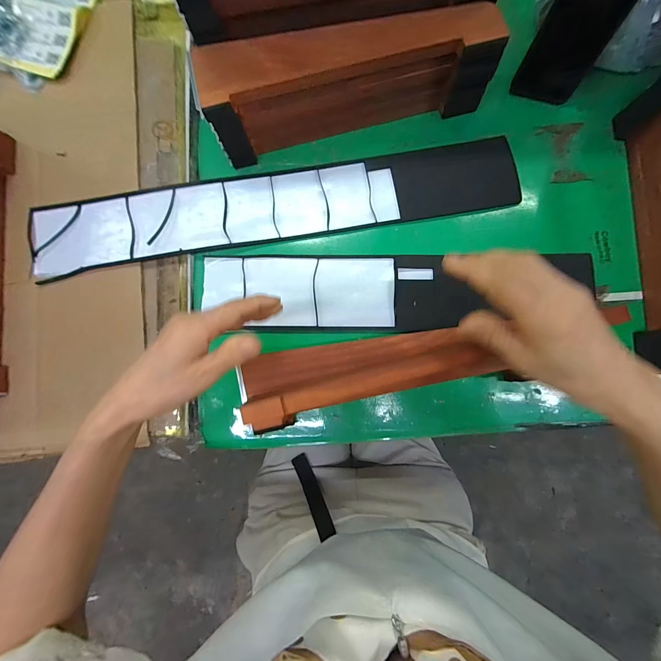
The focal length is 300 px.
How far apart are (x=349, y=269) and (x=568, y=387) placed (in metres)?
0.262

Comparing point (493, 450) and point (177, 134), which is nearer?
point (177, 134)

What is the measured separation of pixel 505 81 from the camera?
43.6 cm

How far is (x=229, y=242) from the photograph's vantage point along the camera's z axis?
39.5cm

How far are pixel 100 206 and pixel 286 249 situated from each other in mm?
260

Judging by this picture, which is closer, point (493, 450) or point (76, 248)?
point (76, 248)

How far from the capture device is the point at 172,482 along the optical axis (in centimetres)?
107.1

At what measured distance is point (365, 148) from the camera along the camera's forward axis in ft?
1.362

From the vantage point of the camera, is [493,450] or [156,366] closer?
[156,366]

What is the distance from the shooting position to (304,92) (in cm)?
35.1

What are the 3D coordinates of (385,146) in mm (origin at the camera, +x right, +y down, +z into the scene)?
(77, -255, 414)

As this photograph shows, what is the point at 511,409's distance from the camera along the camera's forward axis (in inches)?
14.36

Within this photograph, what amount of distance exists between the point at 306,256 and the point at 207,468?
0.932 meters

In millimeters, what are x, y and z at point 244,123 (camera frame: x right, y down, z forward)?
(-104, -252, 364)

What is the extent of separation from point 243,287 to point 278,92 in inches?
8.88

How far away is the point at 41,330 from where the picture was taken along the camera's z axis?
1.268 ft

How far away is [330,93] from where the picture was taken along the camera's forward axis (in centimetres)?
36.2

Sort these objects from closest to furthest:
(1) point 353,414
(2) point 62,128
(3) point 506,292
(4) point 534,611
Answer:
1. (3) point 506,292
2. (4) point 534,611
3. (1) point 353,414
4. (2) point 62,128

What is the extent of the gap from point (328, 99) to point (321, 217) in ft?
0.453

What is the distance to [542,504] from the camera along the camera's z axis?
0.969 meters

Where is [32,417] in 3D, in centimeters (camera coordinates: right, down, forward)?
(-38.2, 11.1, 38.3)

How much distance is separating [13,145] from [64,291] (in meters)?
0.222

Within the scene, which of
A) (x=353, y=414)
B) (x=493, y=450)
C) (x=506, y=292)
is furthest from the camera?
(x=493, y=450)
